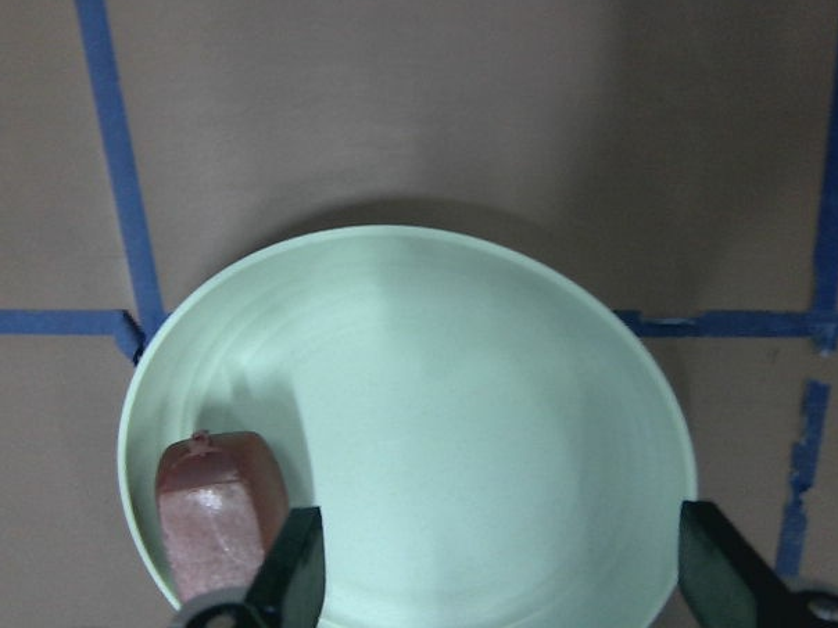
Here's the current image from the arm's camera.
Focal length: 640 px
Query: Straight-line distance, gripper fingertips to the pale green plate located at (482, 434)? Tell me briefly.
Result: 79 mm away.
